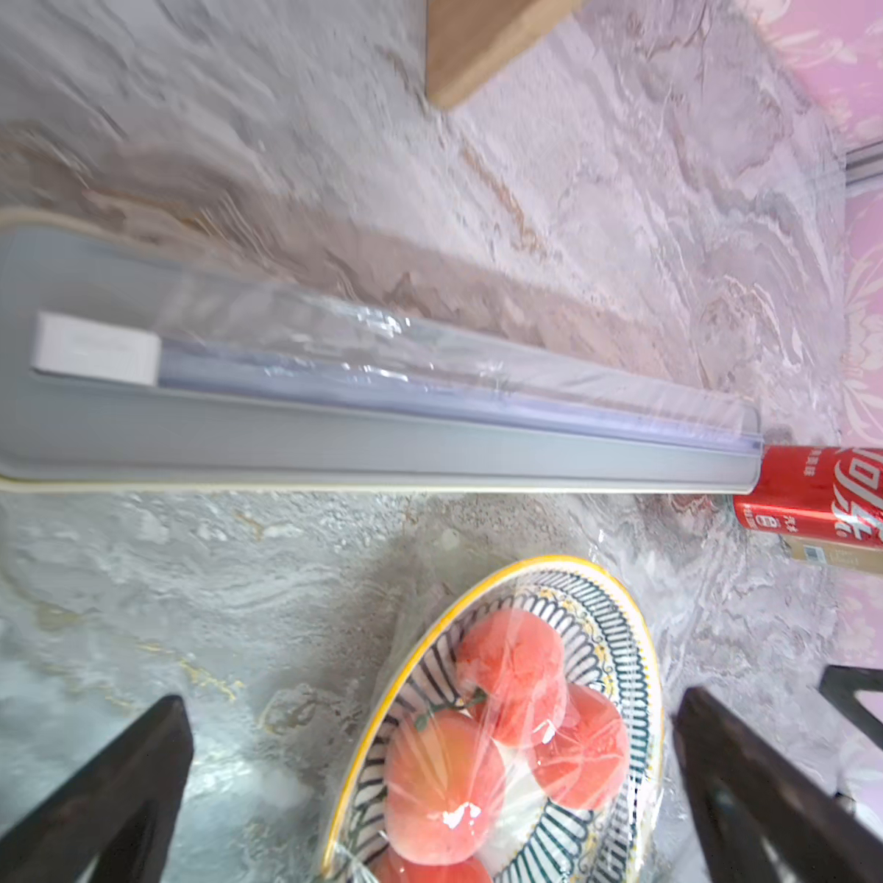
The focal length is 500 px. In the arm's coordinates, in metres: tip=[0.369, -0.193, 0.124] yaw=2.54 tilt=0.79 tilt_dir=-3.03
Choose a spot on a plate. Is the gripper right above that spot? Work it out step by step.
Plate: pixel (551, 844)
Where the gripper would land: (256, 583)
Gap right in the picture ≈ 0.156 m
Gap up in the picture ≈ -0.158 m
Picture right, in the arm's axes = (cos(yaw), sin(yaw)) = (cos(2.54), sin(2.54)) = (-0.824, 0.566)
Picture up, in the arm's axes = (-sin(yaw), cos(yaw)) = (-0.566, -0.824)
Move = gap right × picture right + gap up × picture up = 0.156 × (-0.824, 0.566) + (-0.158) × (-0.566, -0.824) = (-0.039, 0.218) m
New position = tip + move = (0.369, -0.193) + (-0.039, 0.218) = (0.330, 0.025) m
Distance to move = √((-0.039)² + 0.218²) = 0.221 m
Lined up (within 0.02 m)? 0.221 ≥ 0.02, so no
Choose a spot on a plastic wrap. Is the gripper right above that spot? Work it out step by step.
Plastic wrap: pixel (502, 777)
Where the gripper would land: (256, 583)
Gap right in the picture ≈ 0.077 m
Gap up in the picture ≈ -0.072 m
Picture right, in the arm's axes = (cos(yaw), sin(yaw)) = (cos(2.54), sin(2.54)) = (-0.824, 0.566)
Picture up, in the arm's axes = (-sin(yaw), cos(yaw)) = (-0.566, -0.824)
Move = gap right × picture right + gap up × picture up = 0.077 × (-0.824, 0.566) + (-0.072) × (-0.566, -0.824) = (-0.023, 0.103) m
New position = tip + move = (0.369, -0.193) + (-0.023, 0.103) = (0.346, -0.090) m
Distance to move = √((-0.023)² + 0.103²) = 0.106 m
Lined up (within 0.02 m)? 0.106 ≥ 0.02, so no
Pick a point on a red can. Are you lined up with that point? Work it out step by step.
Red can: pixel (845, 494)
Where the gripper would land: (256, 583)
Gap right in the picture ≈ 0.366 m
Gap up in the picture ≈ 0.012 m
Picture right, in the arm's axes = (cos(yaw), sin(yaw)) = (cos(2.54), sin(2.54)) = (-0.824, 0.566)
Picture up, in the arm's axes = (-sin(yaw), cos(yaw)) = (-0.566, -0.824)
Move = gap right × picture right + gap up × picture up = 0.366 × (-0.824, 0.566) + 0.012 × (-0.566, -0.824) = (-0.308, 0.197) m
New position = tip + move = (0.369, -0.193) + (-0.308, 0.197) = (0.061, 0.004) m
Distance to move = √((-0.308)² + 0.197²) = 0.366 m
Lined up (within 0.02 m)? 0.366 ≥ 0.02, so no
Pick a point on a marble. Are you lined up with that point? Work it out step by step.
Marble: pixel (610, 215)
Where the gripper would land: (256, 583)
Gap right in the picture ≈ 0.217 m
Gap up in the picture ≈ 0.180 m
Picture right, in the arm's axes = (cos(yaw), sin(yaw)) = (cos(2.54), sin(2.54)) = (-0.824, 0.566)
Picture up, in the arm's axes = (-sin(yaw), cos(yaw)) = (-0.566, -0.824)
Move = gap right × picture right + gap up × picture up = 0.217 × (-0.824, 0.566) + 0.180 × (-0.566, -0.824) = (-0.281, -0.025) m
New position = tip + move = (0.369, -0.193) + (-0.281, -0.025) = (0.088, -0.218) m
Distance to move = √((-0.281)² + (-0.025)²) = 0.282 m
Lined up (within 0.02 m)? 0.282 ≥ 0.02, so no
